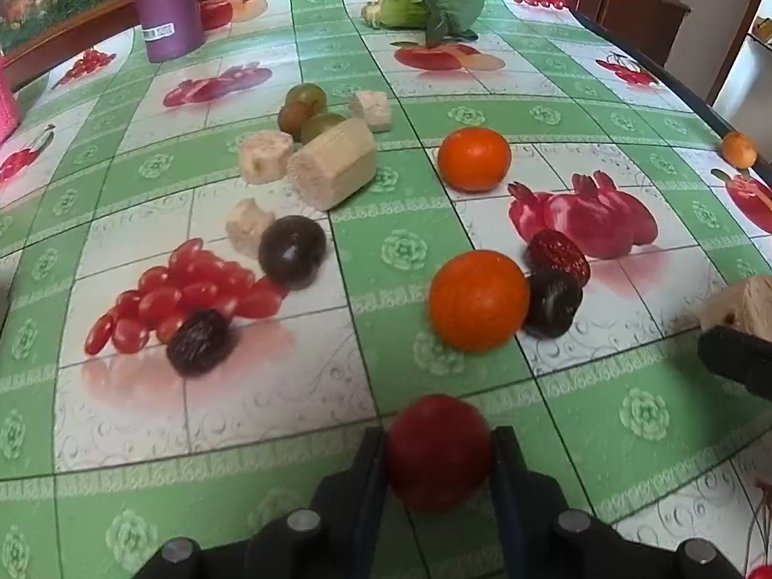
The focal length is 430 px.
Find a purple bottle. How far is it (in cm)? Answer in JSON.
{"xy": [174, 20], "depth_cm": 25.9}
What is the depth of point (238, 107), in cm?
23.3
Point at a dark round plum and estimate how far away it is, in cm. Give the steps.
Pixel: (555, 292)
Opposite edges: (550, 338), (558, 269)
Span in pixels = √((558 − 550)² + (338 − 269)²) = 69 px
Physical span ≈ 2.5 cm
Distance = focal length × physical span / span in pixels = 430 × 2.5 / 69 = 15.6 cm
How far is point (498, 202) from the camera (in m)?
0.201
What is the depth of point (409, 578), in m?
0.112
